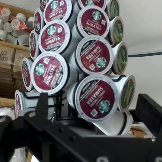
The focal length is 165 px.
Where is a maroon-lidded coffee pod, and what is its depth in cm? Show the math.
Pixel: (97, 98)
Endpoints: (79, 113), (114, 82)
Apparent size = √((114 - 79)² + (113 - 82)²) = 47 px
Physical size ≈ 5.2 cm
Depth = focal length · physical size / apparent size = 165 · 5.2 / 47 = 18.3 cm
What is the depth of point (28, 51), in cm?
39.2
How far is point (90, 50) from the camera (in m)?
0.192
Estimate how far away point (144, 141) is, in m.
0.093
